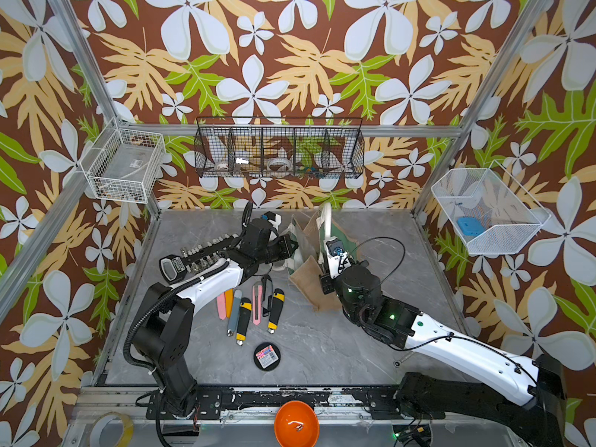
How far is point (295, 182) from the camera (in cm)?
114.9
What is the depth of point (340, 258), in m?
0.578
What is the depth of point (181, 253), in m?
1.067
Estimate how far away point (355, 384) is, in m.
0.796
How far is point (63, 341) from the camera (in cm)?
70.6
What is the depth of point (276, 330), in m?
0.890
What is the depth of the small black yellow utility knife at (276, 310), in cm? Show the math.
Edge pixels: (273, 333), (279, 288)
Real size ≈ 14.9 cm
Apparent size = √((279 - 273)² + (333 - 288)²) = 45 px
Focal length ≈ 270 px
Depth = focal length · real size / apparent size = 270 · 14.9 / 45 = 89.4 cm
